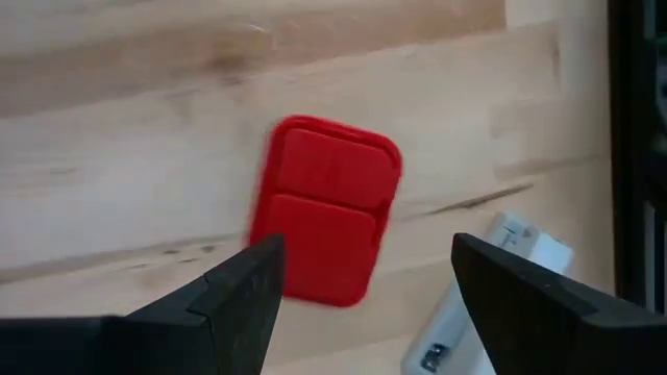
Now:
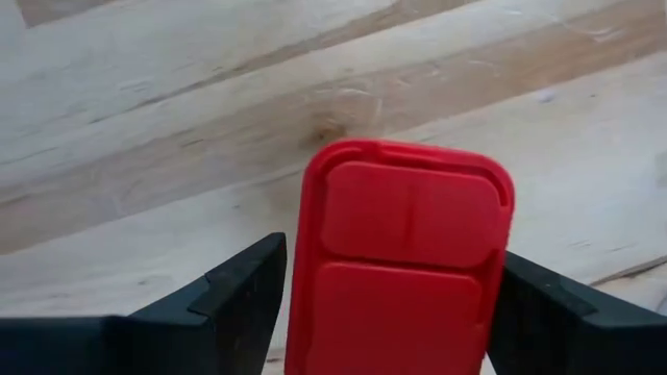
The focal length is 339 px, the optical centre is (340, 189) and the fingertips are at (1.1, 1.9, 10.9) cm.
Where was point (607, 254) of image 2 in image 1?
[449, 185]
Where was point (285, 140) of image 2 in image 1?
[192, 61]
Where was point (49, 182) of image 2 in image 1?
out of view
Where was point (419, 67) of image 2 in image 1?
[309, 15]
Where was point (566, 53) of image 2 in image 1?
[428, 20]
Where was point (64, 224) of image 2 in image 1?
out of view
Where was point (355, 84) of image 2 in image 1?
[255, 21]
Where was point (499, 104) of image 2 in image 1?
[373, 54]
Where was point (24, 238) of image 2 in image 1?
out of view
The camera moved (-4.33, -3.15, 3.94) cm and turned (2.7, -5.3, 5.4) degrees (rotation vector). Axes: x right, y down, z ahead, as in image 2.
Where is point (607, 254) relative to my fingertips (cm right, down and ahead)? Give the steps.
In image 1: (449, 185)
Lens distortion: small
Corrected for the turn = (449, 185) rotated by (-2.7, 5.3, -5.4) degrees = (485, 189)
Parallax in x = 485 - 607 = -122 px
Pixels from centre = 485 - 340 = 145 px
Depth = (focal length * move right - pixels from centre * move ahead) / parallax = (339 * (-4.33) - 145 * 3.94) / (-122) = (-1467.87 - 571.3) / (-122) = -2039.17 / (-122) = 16.7 cm
Right of the camera ≈ 13.3 cm
Down from the camera ≈ 3.3 cm
From the fingertips = (right, down, depth) - fingertips = (13.3, 3.3, 16.7) - (1.1, 1.9, 10.9) = (12.2, 1.4, 5.8) cm
If I closed now, would that point be between the fingertips? no
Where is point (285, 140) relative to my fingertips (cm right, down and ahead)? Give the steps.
In image 1: (192, 61)
Lens distortion: small
Corrected for the turn = (192, 61) rotated by (-2.7, 5.3, -5.4) degrees = (220, 95)
Parallax in x = 220 - 285 = -65 px
Pixels from centre = 220 - 340 = -120 px
Depth = (focal length * move right - pixels from centre * move ahead) / parallax = (339 * (-4.33) - (-120) * 3.94) / (-65) = (-1467.87 - (-472.8)) / (-65) = -995.07 / (-65) = 15.3 cm
Right of the camera = (x - centre x) * depth / focal length = (285 - 340) * 15.3 / 339 = -2.5 cm
Down from the camera = (y - centre y) * depth / focal length = (140 - 189) * 15.3 / 339 = -2.2 cm
From the fingertips = (right, down, depth) - fingertips = (-2.5, -2.2, 15.3) - (1.1, 1.9, 10.9) = (-3.6, -4.1, 4.4) cm
If I closed now, would that point be between the fingertips? no
